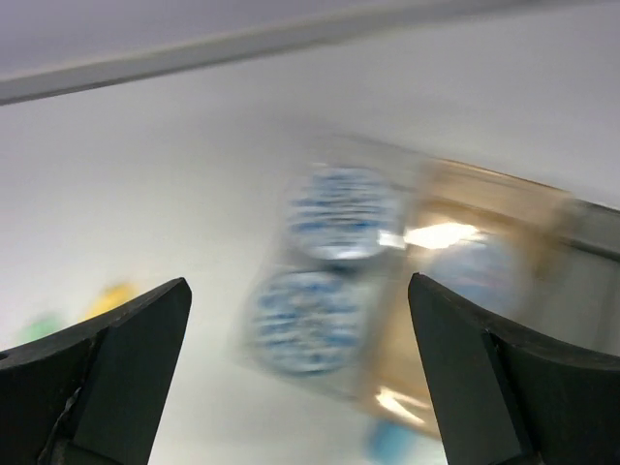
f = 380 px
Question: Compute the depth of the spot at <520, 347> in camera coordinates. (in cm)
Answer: 7.8 centimetres.

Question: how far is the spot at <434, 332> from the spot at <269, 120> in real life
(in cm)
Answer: 25.4 centimetres.

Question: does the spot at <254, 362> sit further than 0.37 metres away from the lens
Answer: No.

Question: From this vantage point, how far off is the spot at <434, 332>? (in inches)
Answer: 4.8 inches.

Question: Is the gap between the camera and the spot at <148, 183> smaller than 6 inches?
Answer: No.

